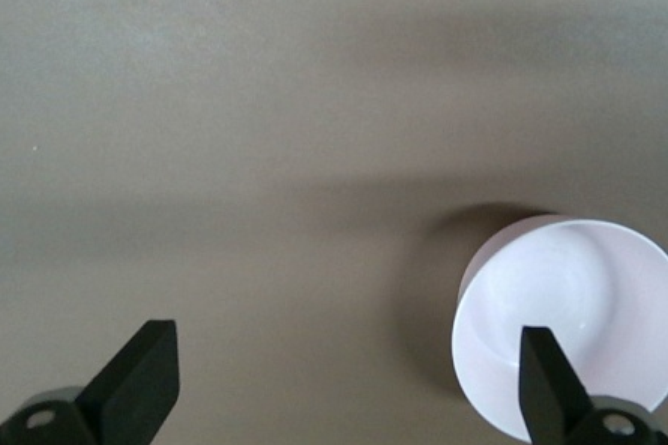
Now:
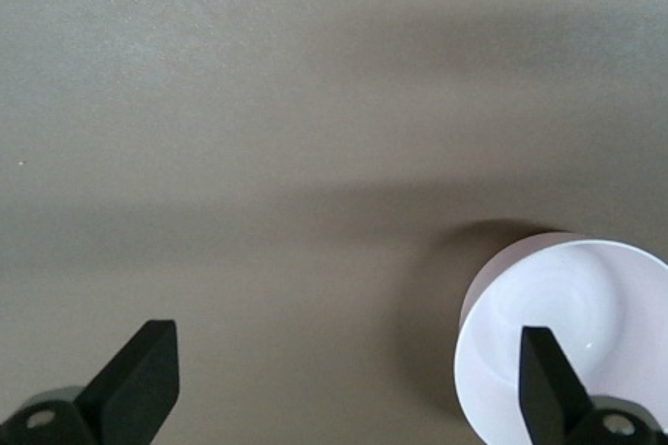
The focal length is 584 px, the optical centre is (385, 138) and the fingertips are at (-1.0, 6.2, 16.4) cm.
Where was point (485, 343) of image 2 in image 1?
[482, 322]
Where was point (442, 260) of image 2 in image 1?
[440, 242]
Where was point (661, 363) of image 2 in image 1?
[650, 341]
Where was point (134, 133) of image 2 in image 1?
[143, 118]
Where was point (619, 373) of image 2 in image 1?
[610, 351]
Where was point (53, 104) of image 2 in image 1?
[65, 91]
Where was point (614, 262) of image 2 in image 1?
[606, 243]
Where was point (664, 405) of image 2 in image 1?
[653, 382]
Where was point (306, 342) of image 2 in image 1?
[309, 324]
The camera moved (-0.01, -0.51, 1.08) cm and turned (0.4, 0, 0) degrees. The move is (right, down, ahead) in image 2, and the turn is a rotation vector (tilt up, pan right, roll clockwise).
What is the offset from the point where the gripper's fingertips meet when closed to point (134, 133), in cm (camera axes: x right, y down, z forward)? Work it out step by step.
In image 1: (143, 118)
Lens distortion: small, but the point shifts too little to triangulate reliably
Estimated depth ≈ 28.5 cm
Right of the camera ≈ -12.4 cm
Down from the camera ≈ -0.3 cm
Offset = (right, down, depth) − fingertips = (-12.4, -0.3, 28.5) − (-1.0, 6.2, 16.4) = (-11.4, -6.5, 12.1) cm
Between the fingers? no
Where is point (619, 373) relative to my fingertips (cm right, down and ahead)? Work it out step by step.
In image 1: (610, 351)
Lens distortion: small
Corrected for the turn = (610, 351) rotated by (-0.4, 0, 0) degrees = (611, 356)
Parallax in y = 356 − 373 = -17 px
Pixels from centre = 356 − 138 = 218 px
Depth = (focal length × move down − pixels from centre × move ahead) / parallax = (584 × (-0.51) − 218 × 1.08) / (-17) = (-297.84 − 235.44) / (-17) = -533.28 / (-17) = 31.4 cm
Right of the camera = (x − centre x) × depth / focal length = (619 − 385) × 31.4 / 584 = 12.6 cm
Down from the camera = (y − centre y) × depth / focal length = (373 − 138) × 31.4 / 584 = 12.6 cm
Offset = (right, down, depth) − fingertips = (12.6, 12.6, 31.4) − (-1.0, 6.2, 16.4) = (13.6, 6.4, 15.0) cm
Between the fingers? no
